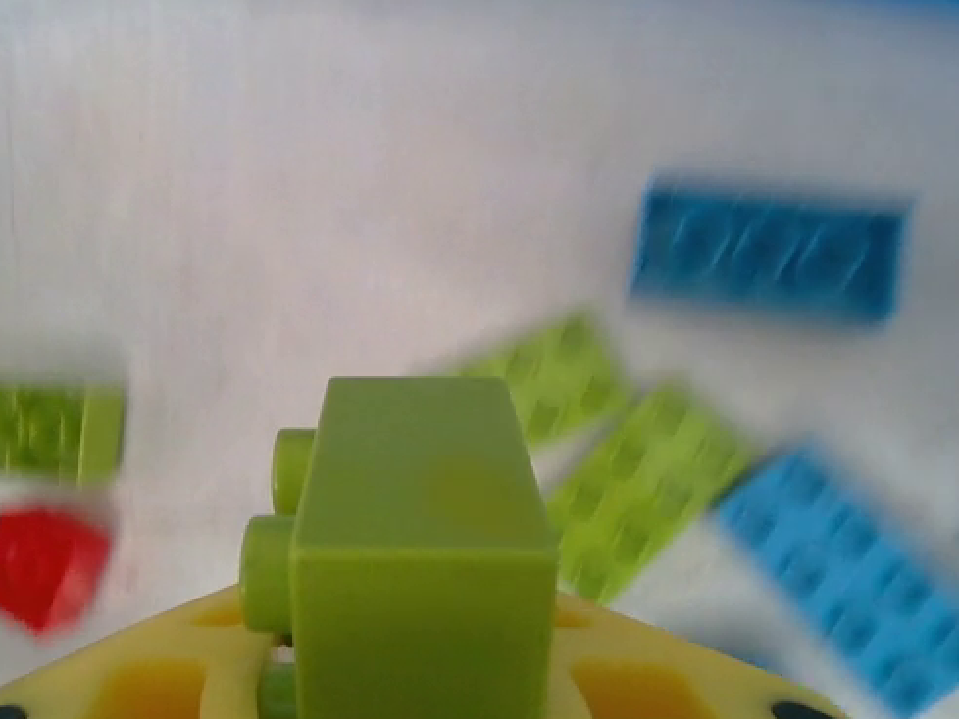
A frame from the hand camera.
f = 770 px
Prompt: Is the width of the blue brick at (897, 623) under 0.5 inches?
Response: No.

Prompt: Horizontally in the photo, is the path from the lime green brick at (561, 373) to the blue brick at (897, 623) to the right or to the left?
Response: Right.

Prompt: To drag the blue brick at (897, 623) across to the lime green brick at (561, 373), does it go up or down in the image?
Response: Up.

